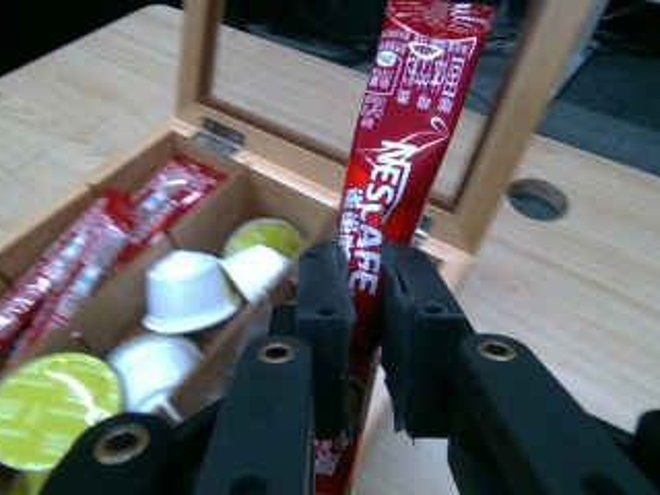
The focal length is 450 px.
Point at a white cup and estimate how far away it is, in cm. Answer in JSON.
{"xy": [194, 302], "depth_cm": 23.3}
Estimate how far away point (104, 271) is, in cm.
23.9
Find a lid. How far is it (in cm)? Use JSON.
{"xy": [207, 91], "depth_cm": 30.8}
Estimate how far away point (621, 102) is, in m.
1.545
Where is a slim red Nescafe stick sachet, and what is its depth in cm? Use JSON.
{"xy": [434, 31], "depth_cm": 9.2}
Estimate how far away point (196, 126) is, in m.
0.311
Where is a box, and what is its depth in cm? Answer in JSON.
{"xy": [283, 184], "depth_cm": 27.7}
